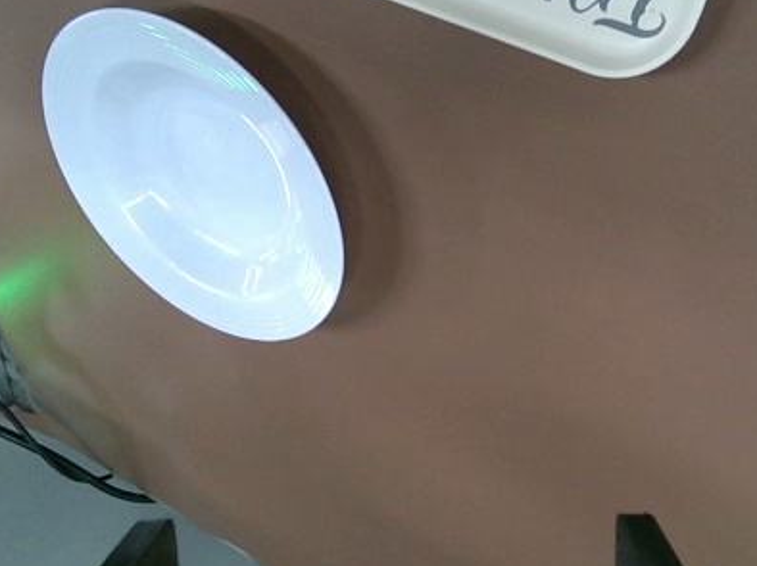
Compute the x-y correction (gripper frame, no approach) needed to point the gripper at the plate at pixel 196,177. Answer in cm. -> Shift 14.4 centimetres to the left and 7.4 centimetres up.
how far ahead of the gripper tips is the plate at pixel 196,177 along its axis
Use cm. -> Around 31.5 centimetres to go.
